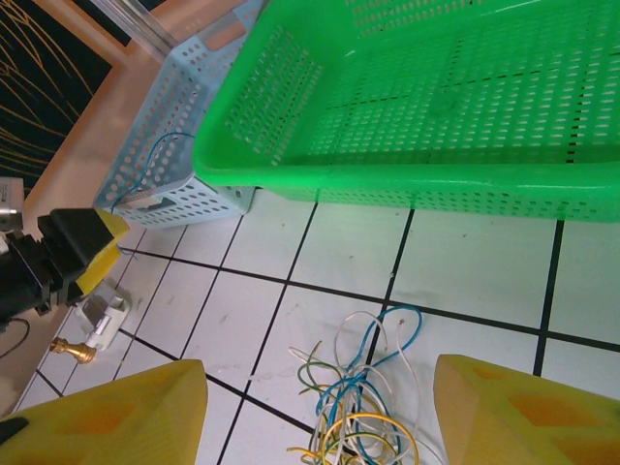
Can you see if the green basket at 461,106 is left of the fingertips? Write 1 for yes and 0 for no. 0
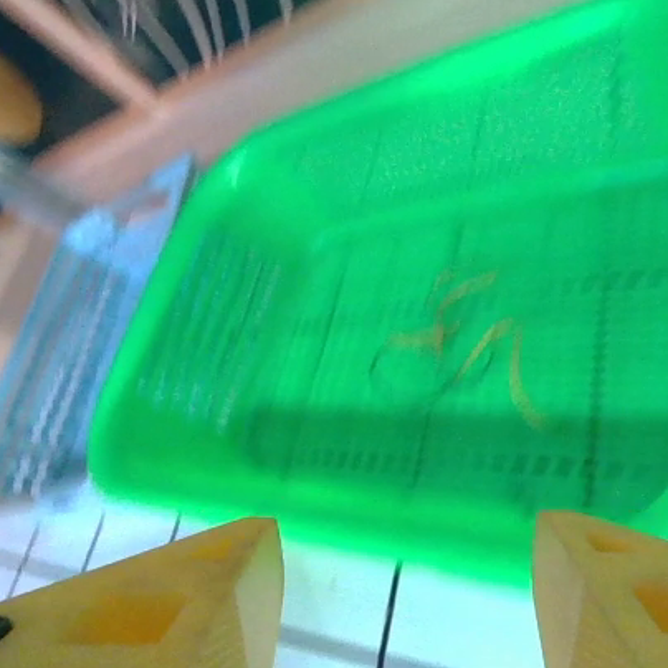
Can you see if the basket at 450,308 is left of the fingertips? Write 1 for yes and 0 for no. 0
